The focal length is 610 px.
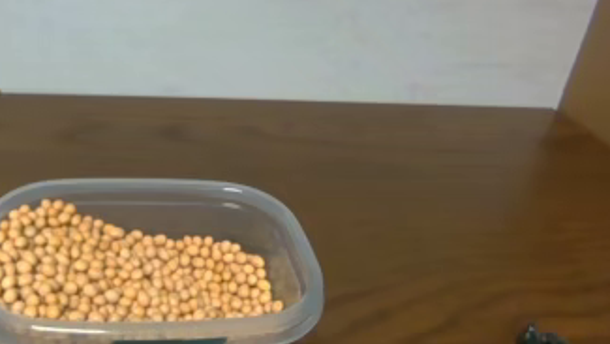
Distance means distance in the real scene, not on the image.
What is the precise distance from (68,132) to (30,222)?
246mm

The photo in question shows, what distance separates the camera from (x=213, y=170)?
19.60 inches

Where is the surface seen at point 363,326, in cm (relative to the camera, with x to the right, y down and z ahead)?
(3.3, 9.1, 36.9)

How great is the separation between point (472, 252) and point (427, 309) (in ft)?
0.281

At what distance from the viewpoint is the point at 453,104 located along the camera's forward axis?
0.729 m

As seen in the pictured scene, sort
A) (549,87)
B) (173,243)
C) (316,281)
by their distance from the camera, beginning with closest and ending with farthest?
(316,281) → (173,243) → (549,87)

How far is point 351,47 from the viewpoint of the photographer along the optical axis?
2.141 ft

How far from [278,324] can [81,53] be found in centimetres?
40.7

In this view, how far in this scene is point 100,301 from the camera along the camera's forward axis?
0.254 m

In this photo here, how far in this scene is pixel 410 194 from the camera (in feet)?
1.726

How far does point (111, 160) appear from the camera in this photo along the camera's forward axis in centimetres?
47.8

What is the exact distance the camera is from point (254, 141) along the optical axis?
55.7cm

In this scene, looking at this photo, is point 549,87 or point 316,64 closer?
point 316,64

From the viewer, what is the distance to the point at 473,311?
405mm

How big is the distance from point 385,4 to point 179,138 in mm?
257

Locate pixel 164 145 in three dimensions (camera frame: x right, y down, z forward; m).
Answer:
(-0.122, -0.023, 0.518)

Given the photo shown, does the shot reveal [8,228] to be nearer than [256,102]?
Yes

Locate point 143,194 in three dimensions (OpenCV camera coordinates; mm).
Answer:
(-87, 12, 320)

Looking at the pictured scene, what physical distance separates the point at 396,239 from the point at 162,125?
0.776ft

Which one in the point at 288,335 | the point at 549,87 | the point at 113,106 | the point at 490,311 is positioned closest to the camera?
the point at 288,335

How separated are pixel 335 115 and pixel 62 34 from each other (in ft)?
0.924

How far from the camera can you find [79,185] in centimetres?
30.7

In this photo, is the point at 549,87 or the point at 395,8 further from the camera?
the point at 549,87
